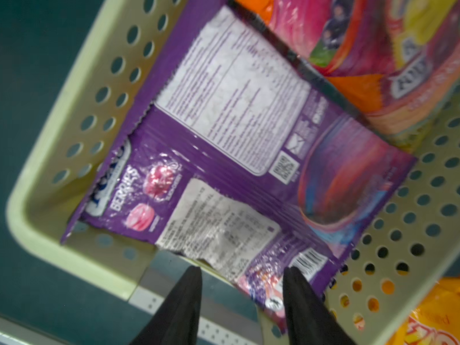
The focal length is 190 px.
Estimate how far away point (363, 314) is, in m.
0.134
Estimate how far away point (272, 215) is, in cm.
11.2
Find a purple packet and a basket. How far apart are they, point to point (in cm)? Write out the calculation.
Purple packet: pixel (248, 177), depth: about 10.4 cm
Basket: pixel (454, 191), depth: about 12.9 cm
Offset in the image plane: about 13.9 cm
Depth offset = 12.9 - 10.4 = 2.5 cm
Straight-line distance = sqrt(offset in the image plane^2 + depth offset^2) = sqrt(13.9^2 + 2.5^2) = 14.1 cm
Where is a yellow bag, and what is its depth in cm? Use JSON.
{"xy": [450, 319], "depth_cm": 16.6}
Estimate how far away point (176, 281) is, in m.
0.120
